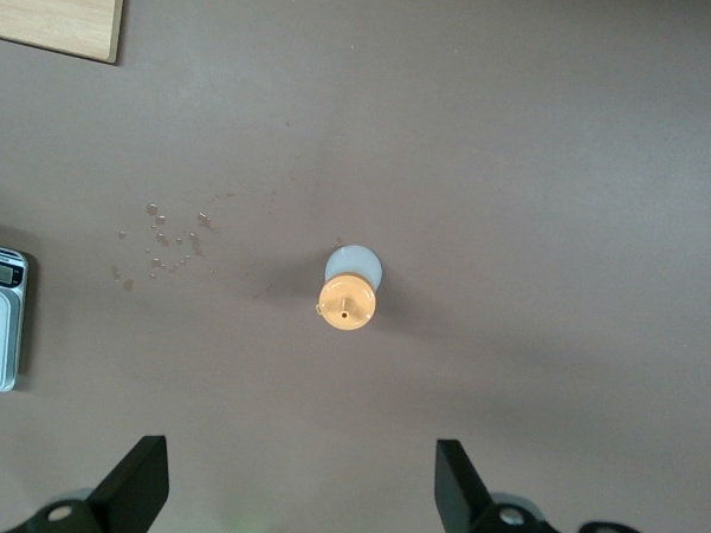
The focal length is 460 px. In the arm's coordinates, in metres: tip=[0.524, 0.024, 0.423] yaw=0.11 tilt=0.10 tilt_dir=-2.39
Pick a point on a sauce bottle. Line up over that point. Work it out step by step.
Sauce bottle: at (349, 291)
Spot straight below the gripper: (344, 296)
Error right in the image ~ 0.005 m
Error up in the image ~ 0.005 m
Image right, in the arm's axes = (cos(yaw), sin(yaw)) = (cos(0.11), sin(0.11)) = (0.994, 0.110)
Image up, in the arm's axes = (-sin(yaw), cos(yaw)) = (-0.110, 0.994)
Move = error right * image right + error up * image up = 0.005 * (0.994, 0.110) + 0.005 * (-0.110, 0.994) = (0.004, 0.006) m
New position = tip + move = (0.524, 0.024) + (0.004, 0.006) = (0.528, 0.030) m
Distance to move = sqrt(0.004**2 + 0.006**2) = 0.007 m
Lined up to begin with (within 0.02 m)? 0.007 < 0.02, so yes
